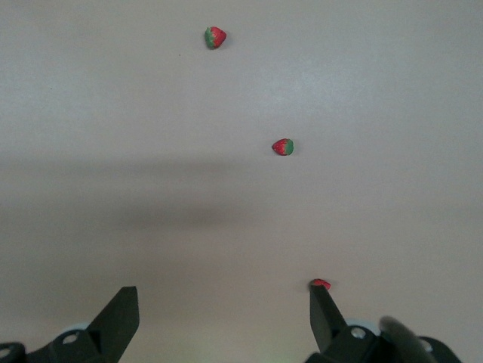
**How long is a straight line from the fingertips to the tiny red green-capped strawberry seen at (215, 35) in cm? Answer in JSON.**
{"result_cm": 44.5}

